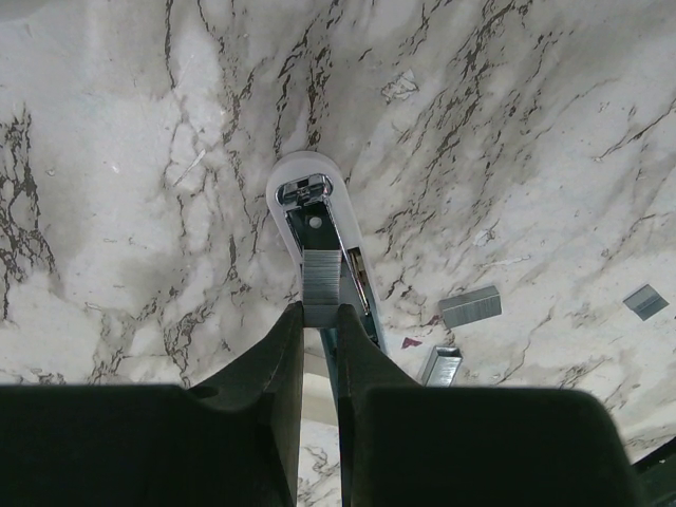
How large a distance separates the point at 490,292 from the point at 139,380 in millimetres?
168

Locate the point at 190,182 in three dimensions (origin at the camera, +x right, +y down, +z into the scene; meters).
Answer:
(-0.052, -0.026, 0.143)

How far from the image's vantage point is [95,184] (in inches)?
5.55

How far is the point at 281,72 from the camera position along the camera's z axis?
12.6 cm

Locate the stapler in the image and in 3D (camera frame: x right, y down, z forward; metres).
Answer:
(301,174), at (-0.013, -0.028, 0.137)

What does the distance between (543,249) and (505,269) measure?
0.67 inches

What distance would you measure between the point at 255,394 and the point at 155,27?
0.107 m

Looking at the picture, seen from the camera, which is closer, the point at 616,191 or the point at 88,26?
the point at 88,26

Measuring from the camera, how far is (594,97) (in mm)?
137

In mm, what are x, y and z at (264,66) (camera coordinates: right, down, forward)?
(-23, -58, 124)

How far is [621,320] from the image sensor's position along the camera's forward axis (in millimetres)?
199

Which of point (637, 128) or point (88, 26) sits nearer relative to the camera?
point (88, 26)

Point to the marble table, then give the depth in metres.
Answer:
(528, 127), 0.141 metres

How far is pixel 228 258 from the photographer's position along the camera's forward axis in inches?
6.38

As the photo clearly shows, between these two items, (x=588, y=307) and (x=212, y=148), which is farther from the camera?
(x=588, y=307)

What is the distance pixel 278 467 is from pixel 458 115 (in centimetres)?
11.7

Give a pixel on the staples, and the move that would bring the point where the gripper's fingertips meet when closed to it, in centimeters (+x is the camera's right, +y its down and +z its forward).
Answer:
[322, 277], offset (0.0, -1.3, -1.1)

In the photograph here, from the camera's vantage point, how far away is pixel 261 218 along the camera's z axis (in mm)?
153

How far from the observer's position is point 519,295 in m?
0.185

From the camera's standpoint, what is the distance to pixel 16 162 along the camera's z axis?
13.5cm
